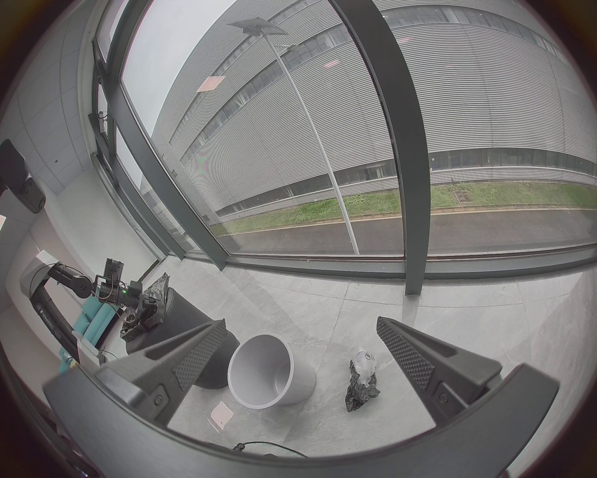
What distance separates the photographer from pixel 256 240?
41.89 inches

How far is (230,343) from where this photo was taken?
2.047 feet

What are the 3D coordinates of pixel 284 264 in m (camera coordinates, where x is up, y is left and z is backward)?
(-0.159, 0.087, -1.006)

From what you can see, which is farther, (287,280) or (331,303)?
(287,280)

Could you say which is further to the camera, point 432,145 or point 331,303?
point 331,303

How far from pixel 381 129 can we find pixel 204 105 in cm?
73.4

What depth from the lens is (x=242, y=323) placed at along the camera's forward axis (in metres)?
0.821

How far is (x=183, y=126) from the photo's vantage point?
2.115 feet

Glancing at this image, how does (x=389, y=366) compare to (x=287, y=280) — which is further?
(x=287, y=280)

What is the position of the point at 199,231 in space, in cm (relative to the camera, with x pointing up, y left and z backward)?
(6.6, 83.6, -123.1)

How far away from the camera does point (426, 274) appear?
0.543 metres

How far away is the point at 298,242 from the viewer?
884 millimetres

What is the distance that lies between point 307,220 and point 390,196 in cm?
37.3

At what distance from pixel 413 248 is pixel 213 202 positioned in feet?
3.581

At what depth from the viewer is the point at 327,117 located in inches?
16.35

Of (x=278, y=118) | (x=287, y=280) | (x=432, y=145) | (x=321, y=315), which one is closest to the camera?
(x=432, y=145)

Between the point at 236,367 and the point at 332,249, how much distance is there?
2.155 ft

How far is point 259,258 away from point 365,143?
1004mm

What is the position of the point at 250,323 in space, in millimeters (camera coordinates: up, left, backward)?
(-461, 258, -800)

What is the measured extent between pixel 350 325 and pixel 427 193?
1.771ft

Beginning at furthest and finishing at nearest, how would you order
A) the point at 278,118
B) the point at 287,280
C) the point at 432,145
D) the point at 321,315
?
the point at 287,280 → the point at 321,315 → the point at 278,118 → the point at 432,145

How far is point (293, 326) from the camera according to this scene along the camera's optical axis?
0.686 meters

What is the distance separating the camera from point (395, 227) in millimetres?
569
